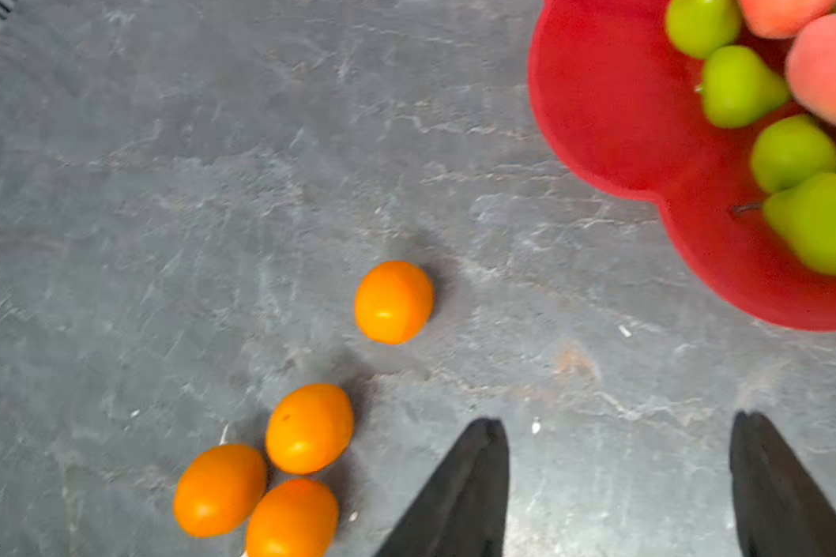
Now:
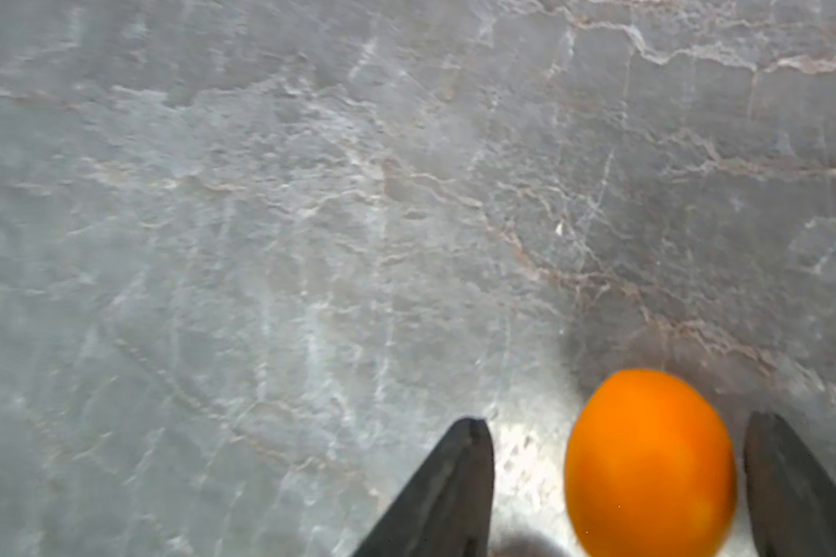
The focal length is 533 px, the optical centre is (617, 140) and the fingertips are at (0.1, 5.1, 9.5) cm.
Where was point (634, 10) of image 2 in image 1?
[416, 109]
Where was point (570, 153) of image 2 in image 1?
[384, 175]
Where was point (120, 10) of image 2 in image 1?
[180, 119]
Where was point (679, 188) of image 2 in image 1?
[429, 187]
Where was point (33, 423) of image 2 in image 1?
[115, 337]
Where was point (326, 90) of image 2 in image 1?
[279, 153]
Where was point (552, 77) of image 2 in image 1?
[380, 141]
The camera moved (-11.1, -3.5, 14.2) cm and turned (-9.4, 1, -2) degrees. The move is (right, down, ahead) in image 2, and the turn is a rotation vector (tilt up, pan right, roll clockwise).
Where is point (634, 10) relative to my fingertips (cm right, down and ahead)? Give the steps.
Match in image 1: (416, 109)
Lens distortion: small
Corrected for the turn = (416, 109) rotated by (9.4, -1, 2) degrees = (403, 12)
Parallax in x = 403 - 634 = -231 px
Pixels from centre = 403 - 617 = -214 px
Depth = (focal length * move right - pixels from centre * move ahead) / parallax = (533 * (-11.1) - (-214) * 14.2) / (-231) = (-5916.3 - (-3038.8)) / (-231) = -2877.5 / (-231) = 12.5 cm
Right of the camera: about 0.4 cm
Down from the camera: about -2.8 cm
From the fingertips = (right, down, depth) - fingertips = (0.4, -2.8, 12.5) - (0.1, 5.1, 9.5) = (0.3, -7.9, 3.0) cm
Would the fingertips close on that exact spot? no
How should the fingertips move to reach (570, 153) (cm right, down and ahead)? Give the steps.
Match in image 1: (384, 175)
Lens distortion: small
Corrected for the turn = (384, 175) rotated by (9.4, -1, 2) degrees = (372, 79)
Parallax in x = 372 - 570 = -198 px
Pixels from centre = 372 - 617 = -245 px
Depth = (focal length * move right - pixels from centre * move ahead) / parallax = (533 * (-11.1) - (-245) * 14.2) / (-198) = (-5916.3 - (-3479)) / (-198) = -2437.3 / (-198) = 12.3 cm
Right of the camera = (x - centre x) * depth / focal length = (570 - 617) * 12.3 / 533 = -1.1 cm
Down from the camera = (y - centre y) * depth / focal length = (153 - 140) * 12.3 / 533 = 0.3 cm
From the fingertips = (right, down, depth) - fingertips = (-1.1, 0.3, 12.3) - (0.1, 5.1, 9.5) = (-1.2, -4.8, 2.8) cm
Would the fingertips close on that exact spot? no
